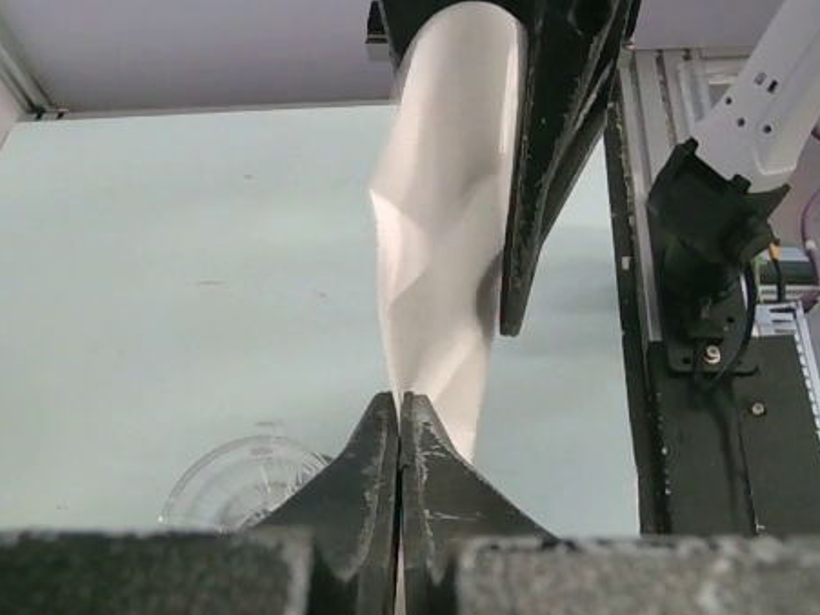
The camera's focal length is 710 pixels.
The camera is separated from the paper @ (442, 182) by 5.5 inches.
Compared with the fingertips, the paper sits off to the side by 0.3 inches right.
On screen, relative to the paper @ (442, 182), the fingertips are lower.
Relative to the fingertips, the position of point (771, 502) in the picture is lower.
